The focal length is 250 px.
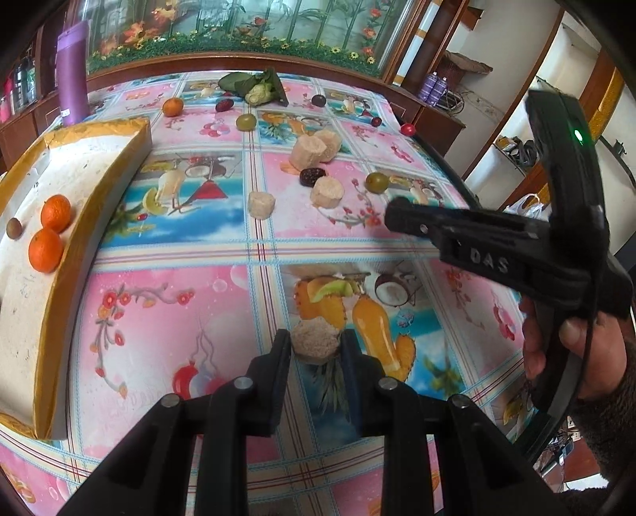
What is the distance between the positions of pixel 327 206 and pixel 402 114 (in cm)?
136.4

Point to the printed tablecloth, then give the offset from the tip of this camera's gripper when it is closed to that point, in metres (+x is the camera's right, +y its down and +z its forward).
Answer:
(167, 317), offset (-0.089, -0.008, -0.003)

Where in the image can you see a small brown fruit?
[14, 228]

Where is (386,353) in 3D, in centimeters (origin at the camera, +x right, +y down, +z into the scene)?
(4.9, 5.4, 15.4)

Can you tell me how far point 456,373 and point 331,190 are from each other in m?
0.190

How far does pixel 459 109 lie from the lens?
1.137 meters

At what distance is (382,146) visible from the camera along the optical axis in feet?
1.134

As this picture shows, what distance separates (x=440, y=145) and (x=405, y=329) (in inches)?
63.94

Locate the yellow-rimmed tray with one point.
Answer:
(107,186)

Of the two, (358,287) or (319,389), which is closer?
(319,389)

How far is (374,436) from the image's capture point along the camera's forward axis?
2.62 inches

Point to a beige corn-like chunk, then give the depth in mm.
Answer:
[315,337], 113 mm

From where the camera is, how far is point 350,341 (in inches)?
4.25

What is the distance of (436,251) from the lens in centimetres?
23.3

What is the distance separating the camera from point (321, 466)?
102 millimetres

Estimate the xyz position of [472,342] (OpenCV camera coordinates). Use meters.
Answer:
(0.142, 0.062, 0.179)

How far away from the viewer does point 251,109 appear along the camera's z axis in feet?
1.025

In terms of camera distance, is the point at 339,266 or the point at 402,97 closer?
the point at 339,266

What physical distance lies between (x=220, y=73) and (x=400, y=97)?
114.5 cm

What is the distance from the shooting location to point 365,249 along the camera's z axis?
20.4 centimetres

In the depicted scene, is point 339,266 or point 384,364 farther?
point 339,266
